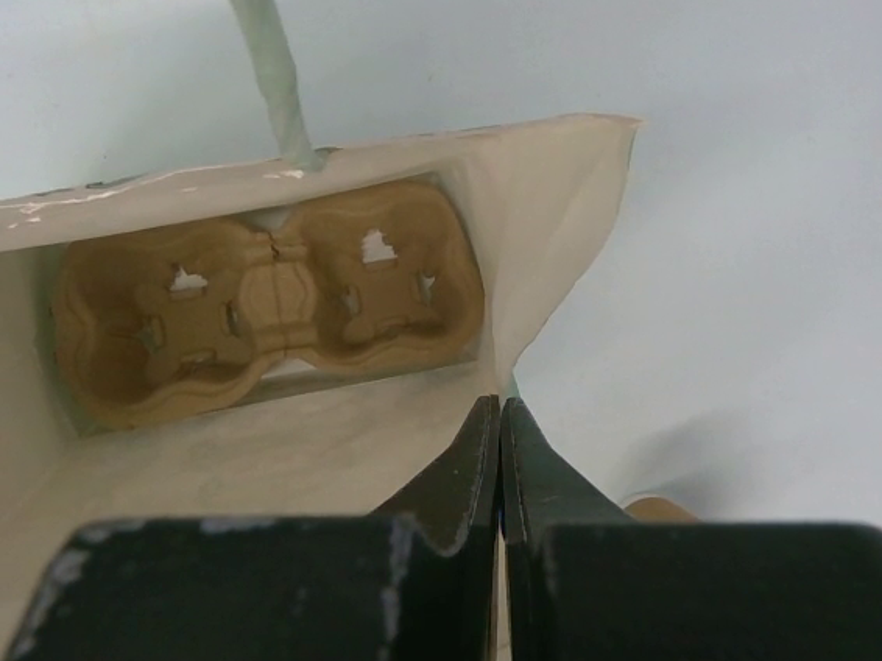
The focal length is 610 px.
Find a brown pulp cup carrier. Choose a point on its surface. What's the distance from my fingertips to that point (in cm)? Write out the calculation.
Where the fingertips would meet: at (500, 405), depth: about 14.9 cm
Brown pulp cup carrier: at (265, 293), depth: about 32.2 cm
Forward = object depth - fingertip depth = 32.2 - 14.9 = 17.3 cm
Right of the fingertips: about -12.6 cm
Down from the fingertips: about -3.9 cm
Total distance = sqrt(forward^2 + right^2 + down^2) = sqrt(17.3^2 + (-12.6)^2 + (-3.9)^2) = 21.8 cm
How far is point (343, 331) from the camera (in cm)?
35.4
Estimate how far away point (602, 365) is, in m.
0.436
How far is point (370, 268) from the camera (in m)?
0.365
